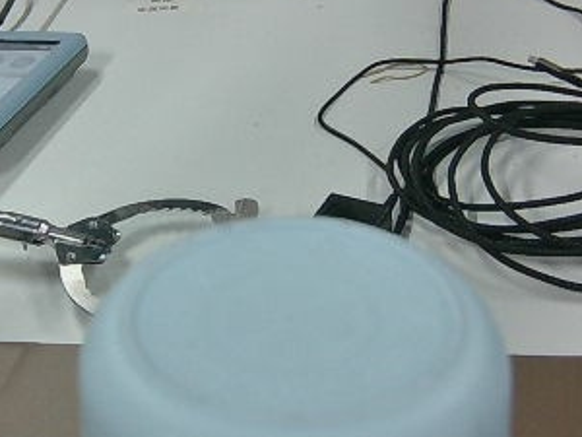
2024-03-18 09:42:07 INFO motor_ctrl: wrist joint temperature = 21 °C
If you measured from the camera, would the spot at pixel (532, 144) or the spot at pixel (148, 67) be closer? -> the spot at pixel (532, 144)
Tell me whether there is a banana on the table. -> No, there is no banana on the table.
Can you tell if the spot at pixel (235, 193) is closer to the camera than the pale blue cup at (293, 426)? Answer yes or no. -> no
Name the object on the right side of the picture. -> A coiled black cable
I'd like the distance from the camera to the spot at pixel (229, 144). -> 727 millimetres
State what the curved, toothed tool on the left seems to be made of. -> It seems to be made of metal.
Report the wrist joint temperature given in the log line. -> The wrist joint temperature is 21 °C.
